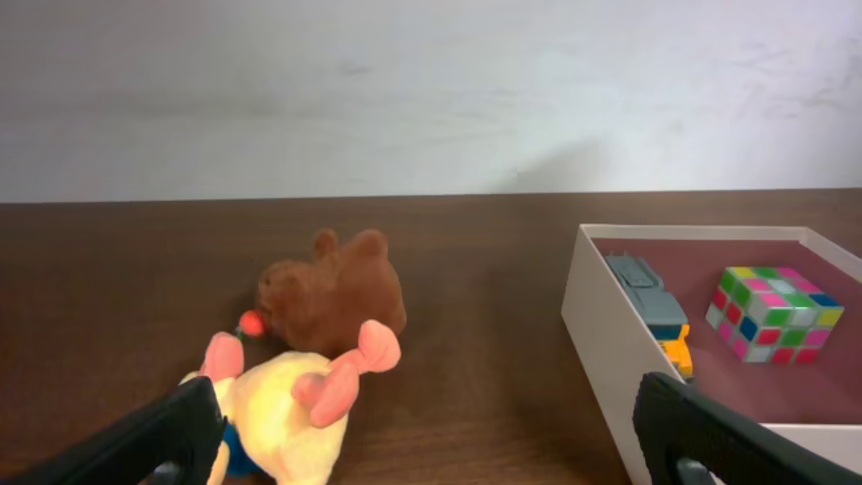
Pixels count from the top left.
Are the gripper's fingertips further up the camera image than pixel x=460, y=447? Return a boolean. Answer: true
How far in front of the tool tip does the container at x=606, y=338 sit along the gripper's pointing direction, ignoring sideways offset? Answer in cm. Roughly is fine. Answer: 17 centimeters
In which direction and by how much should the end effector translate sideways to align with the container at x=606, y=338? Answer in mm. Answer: right by 119 millimeters
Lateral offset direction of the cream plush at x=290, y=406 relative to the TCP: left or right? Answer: left
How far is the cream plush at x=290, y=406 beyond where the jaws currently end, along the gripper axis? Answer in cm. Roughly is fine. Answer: 10 centimeters
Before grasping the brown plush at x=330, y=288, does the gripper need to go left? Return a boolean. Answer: true
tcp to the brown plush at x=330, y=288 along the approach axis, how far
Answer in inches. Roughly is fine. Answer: 8 inches
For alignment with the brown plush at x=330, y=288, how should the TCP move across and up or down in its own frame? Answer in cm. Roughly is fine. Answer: left by 8 centimeters, then down by 10 centimeters
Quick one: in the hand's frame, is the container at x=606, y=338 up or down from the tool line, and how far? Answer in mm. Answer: down by 118 millimeters
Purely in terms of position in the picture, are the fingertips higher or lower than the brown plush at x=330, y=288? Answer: lower
